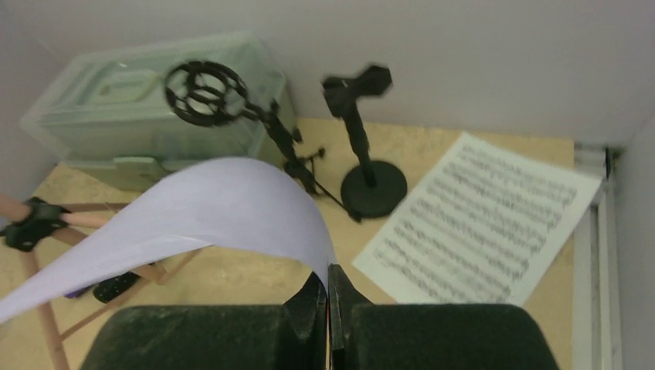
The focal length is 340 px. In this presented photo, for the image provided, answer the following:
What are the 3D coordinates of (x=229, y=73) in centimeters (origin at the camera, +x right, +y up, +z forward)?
(-13.2, 14.7, 42.5)

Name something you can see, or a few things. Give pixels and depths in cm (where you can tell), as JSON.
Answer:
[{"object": "white sheet", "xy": [208, 208]}, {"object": "case", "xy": [131, 100], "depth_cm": 50.8}]

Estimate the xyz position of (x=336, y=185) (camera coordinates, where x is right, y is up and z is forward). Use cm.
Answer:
(0.5, 0.6, 58.5)

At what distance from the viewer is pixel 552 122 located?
1.657ft

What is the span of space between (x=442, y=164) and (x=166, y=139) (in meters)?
0.442

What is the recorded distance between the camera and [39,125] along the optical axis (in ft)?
1.863

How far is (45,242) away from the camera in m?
0.697

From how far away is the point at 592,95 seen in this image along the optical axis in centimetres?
44.8

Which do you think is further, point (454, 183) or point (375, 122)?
point (375, 122)

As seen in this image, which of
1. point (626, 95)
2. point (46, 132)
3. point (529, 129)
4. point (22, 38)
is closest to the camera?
point (626, 95)

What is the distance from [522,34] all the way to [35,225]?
1.969ft

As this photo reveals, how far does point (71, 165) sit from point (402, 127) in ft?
2.089

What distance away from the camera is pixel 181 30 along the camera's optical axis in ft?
1.983

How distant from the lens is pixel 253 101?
20.95 inches

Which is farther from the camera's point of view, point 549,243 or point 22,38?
point 22,38

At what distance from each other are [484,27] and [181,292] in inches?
23.55

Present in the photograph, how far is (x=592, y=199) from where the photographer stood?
1.466 ft

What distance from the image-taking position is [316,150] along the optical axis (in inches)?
25.19
